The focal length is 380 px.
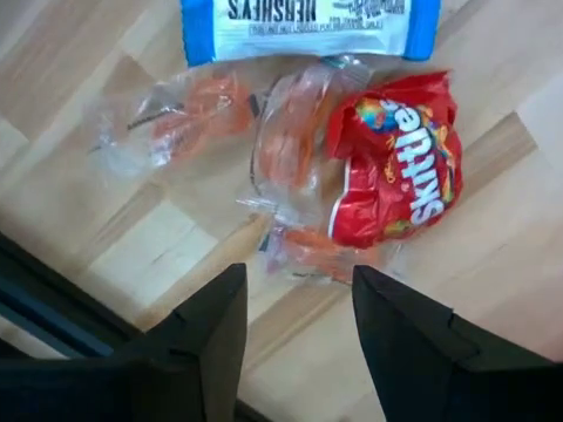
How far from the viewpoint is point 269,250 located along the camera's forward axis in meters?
0.171

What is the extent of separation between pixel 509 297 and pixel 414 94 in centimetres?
13.0

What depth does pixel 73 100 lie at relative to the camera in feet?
0.488

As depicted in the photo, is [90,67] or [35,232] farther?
[35,232]

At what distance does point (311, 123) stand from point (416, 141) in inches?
1.51

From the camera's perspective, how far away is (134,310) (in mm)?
190

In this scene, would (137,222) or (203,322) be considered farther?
(137,222)

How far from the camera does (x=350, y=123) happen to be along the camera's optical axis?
142mm

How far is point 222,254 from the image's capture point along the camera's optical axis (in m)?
0.182

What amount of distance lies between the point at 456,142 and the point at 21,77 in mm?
170

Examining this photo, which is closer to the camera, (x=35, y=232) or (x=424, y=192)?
(x=424, y=192)

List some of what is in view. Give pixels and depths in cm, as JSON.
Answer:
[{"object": "blue-and-white bar", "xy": [312, 24], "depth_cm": 13.1}]

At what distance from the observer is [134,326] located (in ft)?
0.637

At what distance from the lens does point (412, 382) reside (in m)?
0.072

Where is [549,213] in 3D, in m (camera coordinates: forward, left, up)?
(0.187, -0.130, -0.001)

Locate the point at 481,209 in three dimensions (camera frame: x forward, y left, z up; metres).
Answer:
(0.184, -0.095, 0.001)

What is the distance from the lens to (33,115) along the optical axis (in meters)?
0.150
